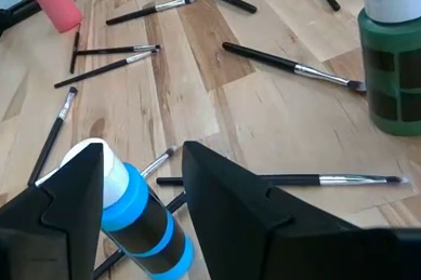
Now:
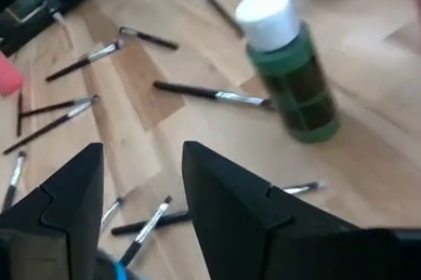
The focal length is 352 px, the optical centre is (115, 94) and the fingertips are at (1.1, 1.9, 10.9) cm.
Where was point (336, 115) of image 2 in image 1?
out of view
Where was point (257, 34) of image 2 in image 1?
out of view
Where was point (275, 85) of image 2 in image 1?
[381, 63]
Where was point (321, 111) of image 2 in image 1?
out of view
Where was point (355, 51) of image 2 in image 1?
out of view
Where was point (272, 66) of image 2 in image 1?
[387, 40]
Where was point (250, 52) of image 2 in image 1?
[362, 21]
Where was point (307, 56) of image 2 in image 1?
out of view
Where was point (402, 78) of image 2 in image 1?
out of view
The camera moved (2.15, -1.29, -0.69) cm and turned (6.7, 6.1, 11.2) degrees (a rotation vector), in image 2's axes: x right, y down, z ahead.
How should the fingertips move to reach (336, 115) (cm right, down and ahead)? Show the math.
Match in image 1: out of view, so can't triangulate
Depth by eye ≈ 21.1 cm
Right of the camera ≈ 13.4 cm
Down from the camera ≈ 1.3 cm
From the fingertips = (right, down, depth) - fingertips = (13.4, 1.3, 21.1) - (1.1, 1.9, 10.9) = (12.3, -0.6, 10.2) cm
Is that point where the fingertips would close? no
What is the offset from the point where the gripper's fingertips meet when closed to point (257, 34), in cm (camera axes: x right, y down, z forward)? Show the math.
Match in image 1: out of view, so can't triangulate
Depth by eye ≈ 17.9 cm
Right of the camera = (x - centre x) × depth / focal length = (257 - 115) × 17.9 / 352 = 7.2 cm
Down from the camera = (y - centre y) × depth / focal length = (34 - 94) × 17.9 / 352 = -3.1 cm
From the fingertips = (right, down, depth) - fingertips = (7.2, -3.1, 17.9) - (1.1, 1.9, 10.9) = (6.1, -5.0, 7.0) cm
Is that point where the fingertips would close? no
